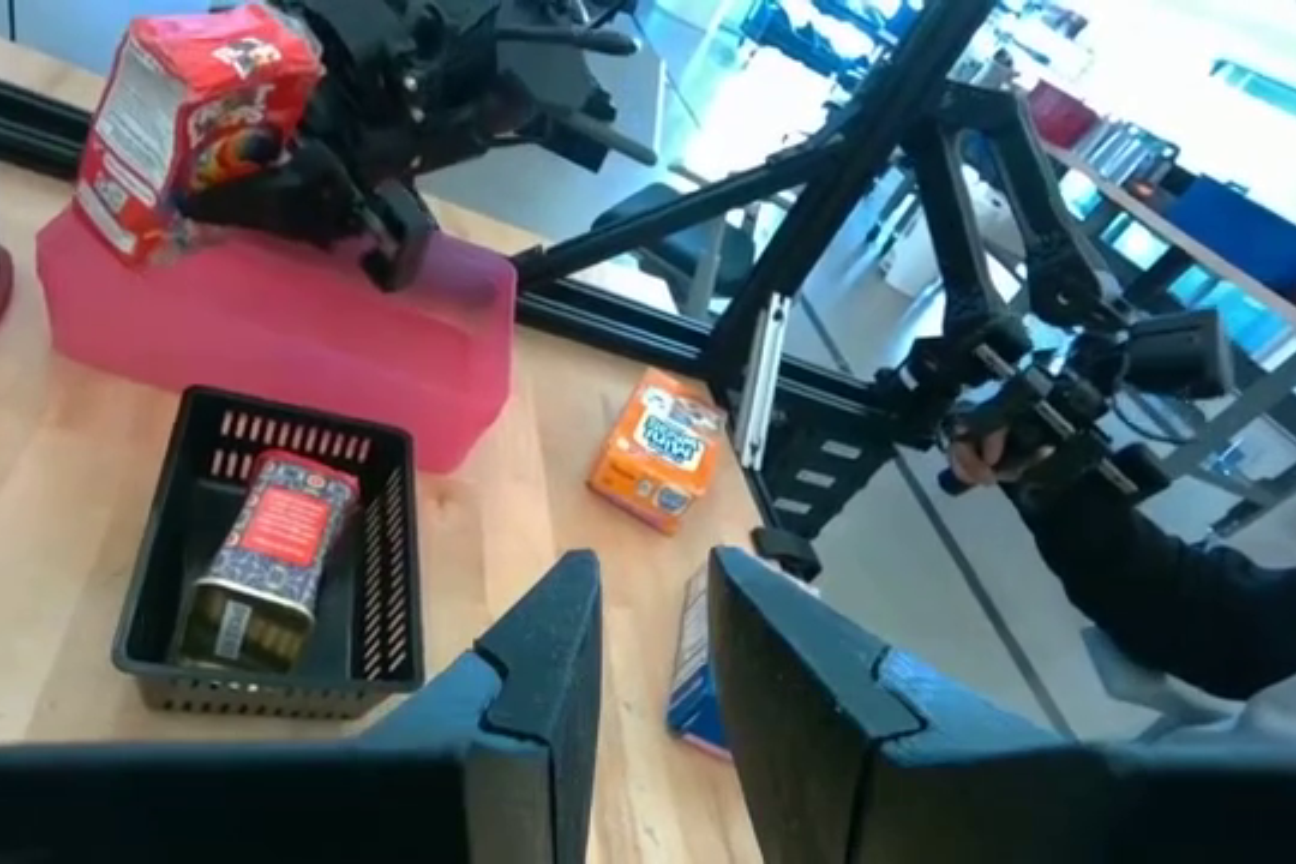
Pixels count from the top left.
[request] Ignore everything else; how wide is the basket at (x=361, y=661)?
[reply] 11.0 cm
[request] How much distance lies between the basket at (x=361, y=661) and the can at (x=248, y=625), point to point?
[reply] 6.7 cm
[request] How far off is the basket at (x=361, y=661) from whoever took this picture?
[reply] 35.5 cm
